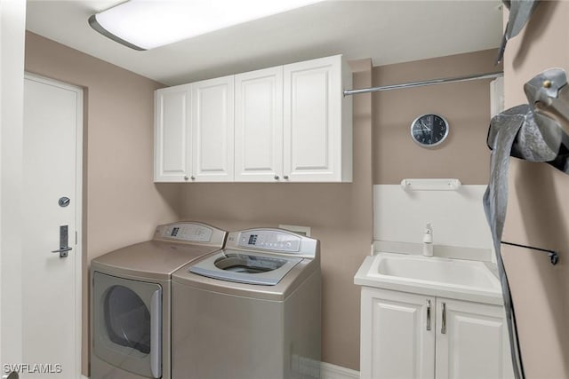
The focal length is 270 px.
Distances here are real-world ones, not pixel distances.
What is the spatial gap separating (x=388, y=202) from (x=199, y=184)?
1.70 meters

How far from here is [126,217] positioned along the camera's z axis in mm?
2193

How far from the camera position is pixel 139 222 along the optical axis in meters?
2.29

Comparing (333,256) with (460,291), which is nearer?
(460,291)

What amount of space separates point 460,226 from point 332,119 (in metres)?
1.13

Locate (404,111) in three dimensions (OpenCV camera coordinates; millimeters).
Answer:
(874, -568, 1991)

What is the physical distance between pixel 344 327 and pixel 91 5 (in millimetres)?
2528

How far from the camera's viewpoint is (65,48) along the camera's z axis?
179 cm

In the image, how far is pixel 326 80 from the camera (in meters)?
1.75

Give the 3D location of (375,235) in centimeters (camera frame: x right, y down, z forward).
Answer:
(69, 35, 208)

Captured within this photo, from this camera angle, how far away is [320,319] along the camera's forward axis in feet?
6.79

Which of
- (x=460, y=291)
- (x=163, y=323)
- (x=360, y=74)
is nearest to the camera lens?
(x=460, y=291)

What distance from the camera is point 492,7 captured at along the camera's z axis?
138 cm

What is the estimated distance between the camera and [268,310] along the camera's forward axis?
141 centimetres

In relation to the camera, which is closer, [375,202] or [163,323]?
[163,323]

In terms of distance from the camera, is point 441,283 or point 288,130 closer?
point 441,283

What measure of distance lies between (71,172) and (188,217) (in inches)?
40.6

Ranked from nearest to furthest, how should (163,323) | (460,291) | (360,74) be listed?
(460,291), (163,323), (360,74)

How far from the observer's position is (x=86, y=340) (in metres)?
1.95

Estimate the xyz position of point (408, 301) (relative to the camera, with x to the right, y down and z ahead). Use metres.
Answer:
(0.65, 0.59, 1.44)

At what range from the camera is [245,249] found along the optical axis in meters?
2.07

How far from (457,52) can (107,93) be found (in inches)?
98.1

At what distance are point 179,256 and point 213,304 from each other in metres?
0.58
